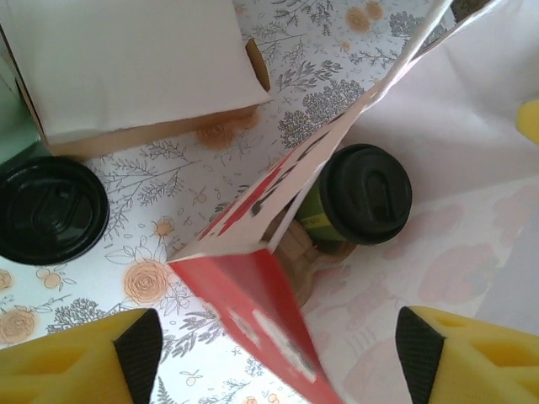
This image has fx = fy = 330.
fingertips → the black lid located at (53, 199) ... 26.8 cm.
